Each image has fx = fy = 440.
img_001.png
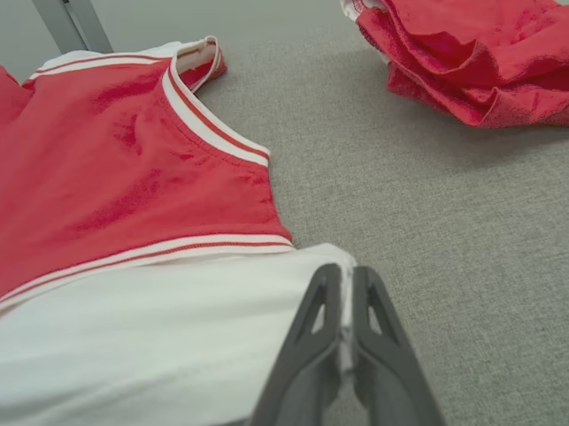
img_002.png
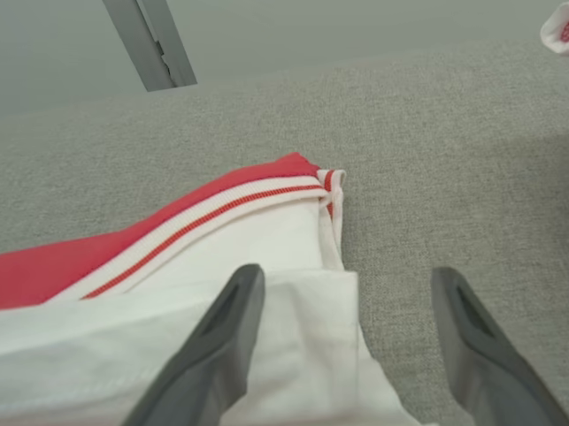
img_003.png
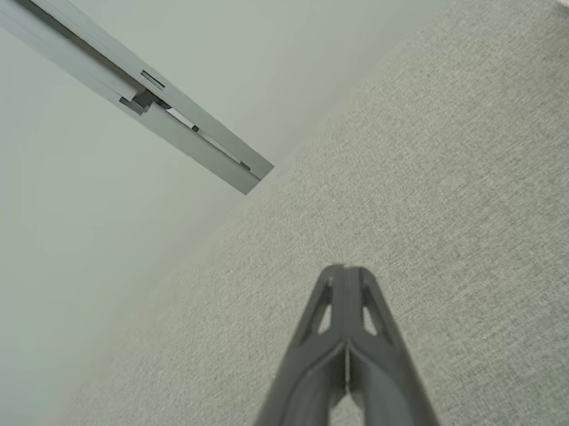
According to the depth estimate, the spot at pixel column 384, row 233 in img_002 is 0.178 m from the camera.
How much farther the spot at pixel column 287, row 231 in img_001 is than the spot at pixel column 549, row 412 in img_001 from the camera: 0.076 m.
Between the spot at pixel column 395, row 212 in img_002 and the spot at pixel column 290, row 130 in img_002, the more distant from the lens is the spot at pixel column 290, row 130 in img_002.
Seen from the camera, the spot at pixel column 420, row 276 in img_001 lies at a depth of 0.171 m.
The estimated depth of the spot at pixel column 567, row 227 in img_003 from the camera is 0.151 m.
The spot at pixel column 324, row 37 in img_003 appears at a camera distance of 0.652 m.
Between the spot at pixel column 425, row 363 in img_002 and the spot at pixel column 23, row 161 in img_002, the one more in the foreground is the spot at pixel column 425, row 363 in img_002.
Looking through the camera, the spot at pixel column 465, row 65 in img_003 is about 0.263 m away.
